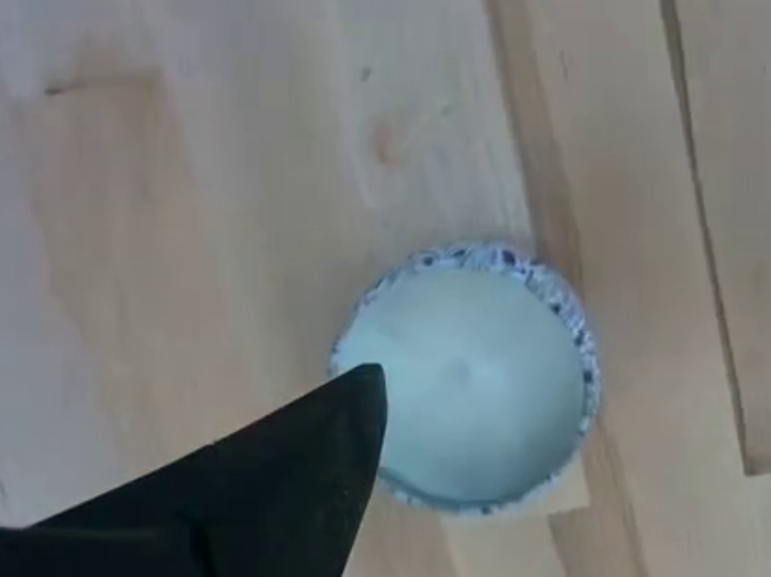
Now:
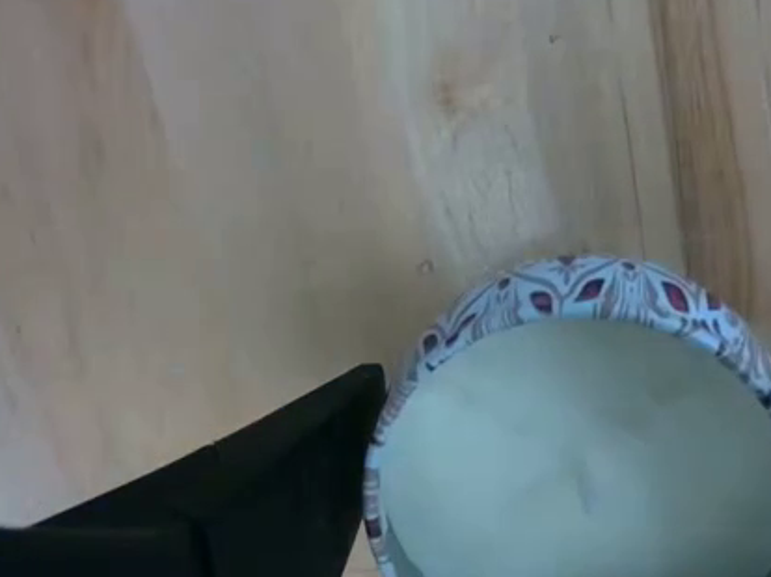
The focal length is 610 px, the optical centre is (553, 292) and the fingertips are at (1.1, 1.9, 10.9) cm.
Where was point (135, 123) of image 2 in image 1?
[180, 174]
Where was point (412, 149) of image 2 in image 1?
[360, 184]
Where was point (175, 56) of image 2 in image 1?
[207, 131]
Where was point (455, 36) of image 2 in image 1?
[383, 113]
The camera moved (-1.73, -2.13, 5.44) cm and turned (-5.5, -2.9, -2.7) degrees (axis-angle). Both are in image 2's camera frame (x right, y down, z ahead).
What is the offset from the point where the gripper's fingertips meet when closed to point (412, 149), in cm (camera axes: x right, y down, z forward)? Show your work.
Match in image 1: (360, 184)
Lens distortion: small
With the camera's turn undone = (360, 184) rotated by (5.5, 2.9, 2.7) degrees = (396, 116)
Parallax in y = 116 - 149 = -33 px
Pixels from centre = 116 - 292 = -176 px
Depth = (focal length · move down - pixels from centre · move ahead) / parallax = (610 · (-2.13) - (-176) · 5.44) / (-33) = (-1299.3 - (-957.44)) / (-33) = -341.86 / (-33) = 10.4 cm
Right of the camera = (x - centre x) · depth / focal length = (412 - 553) · 10.4 / 610 = -2.4 cm
Down from the camera = (y - centre y) · depth / focal length = (149 - 292) · 10.4 / 610 = -2.4 cm
From the fingertips = (right, down, depth) - fingertips = (-2.4, -2.4, 10.4) - (1.1, 1.9, 10.9) = (-3.5, -4.3, -0.5) cm
Would closing now pinch that exact spot? no
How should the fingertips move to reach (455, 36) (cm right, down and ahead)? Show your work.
Match in image 1: (383, 113)
Lens distortion: small
With the camera's turn undone = (383, 113) rotated by (5.5, 2.9, 2.7) degrees = (421, 43)
Parallax in x = 421 - 455 = -34 px
Pixels from centre = 421 - 553 = -132 px
Depth = (focal length · move right - pixels from centre · move ahead) / parallax = (610 · (-1.73) - (-132) · 5.44) / (-34) = (-1055.3 - (-718.08)) / (-34) = -337.22 / (-34) = 9.9 cm
Right of the camera = (x - centre x) · depth / focal length = (455 - 553) · 9.9 / 610 = -1.6 cm
Down from the camera = (y - centre y) · depth / focal length = (36 - 292) · 9.9 / 610 = -4.2 cm
From the fingertips = (right, down, depth) - fingertips = (-1.6, -4.2, 9.9) - (1.1, 1.9, 10.9) = (-2.7, -6.1, -1.0) cm
Would closing now pinch that exact spot? no
